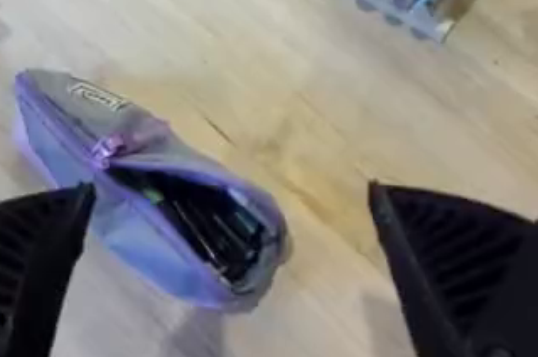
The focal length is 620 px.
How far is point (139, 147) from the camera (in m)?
0.401
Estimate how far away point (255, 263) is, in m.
0.414
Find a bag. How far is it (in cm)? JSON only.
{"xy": [91, 137], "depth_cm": 38.5}
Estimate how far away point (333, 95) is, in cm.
48.8
